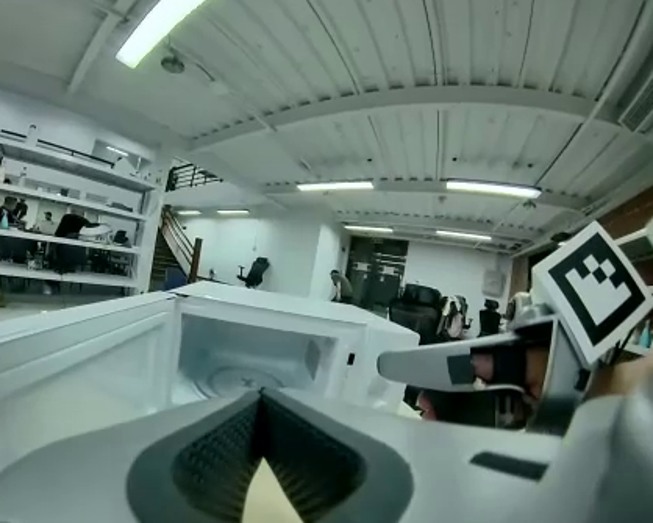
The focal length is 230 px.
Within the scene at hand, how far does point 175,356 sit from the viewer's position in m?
0.32

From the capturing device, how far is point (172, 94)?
2.06m

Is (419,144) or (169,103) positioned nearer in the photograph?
(169,103)

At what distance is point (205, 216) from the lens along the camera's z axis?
510.8cm

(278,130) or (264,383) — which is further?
(278,130)

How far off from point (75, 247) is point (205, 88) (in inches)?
97.40

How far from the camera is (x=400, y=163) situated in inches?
142.67

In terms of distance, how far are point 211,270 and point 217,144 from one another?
10.475ft

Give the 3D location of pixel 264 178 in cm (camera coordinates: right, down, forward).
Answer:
(-122.0, -174.7, 465.5)

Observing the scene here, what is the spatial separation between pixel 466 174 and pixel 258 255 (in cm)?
431.8

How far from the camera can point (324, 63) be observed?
184.3 centimetres

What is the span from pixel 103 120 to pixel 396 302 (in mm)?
4054

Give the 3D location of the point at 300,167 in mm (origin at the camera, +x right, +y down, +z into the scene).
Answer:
(-406, -1671, 4063)

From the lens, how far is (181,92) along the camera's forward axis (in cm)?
206.2

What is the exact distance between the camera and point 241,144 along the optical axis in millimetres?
3256

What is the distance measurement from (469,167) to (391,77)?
80.78 inches

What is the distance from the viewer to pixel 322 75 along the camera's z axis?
200.2cm

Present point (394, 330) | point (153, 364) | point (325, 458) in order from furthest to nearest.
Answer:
point (394, 330) > point (153, 364) > point (325, 458)

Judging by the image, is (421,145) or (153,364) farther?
(421,145)

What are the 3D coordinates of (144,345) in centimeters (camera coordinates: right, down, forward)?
(-23.1, 11.2, 23.3)

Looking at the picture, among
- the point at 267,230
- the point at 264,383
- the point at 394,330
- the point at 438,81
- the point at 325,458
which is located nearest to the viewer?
the point at 325,458

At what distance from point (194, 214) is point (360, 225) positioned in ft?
12.90

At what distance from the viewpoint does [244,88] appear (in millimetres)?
2143
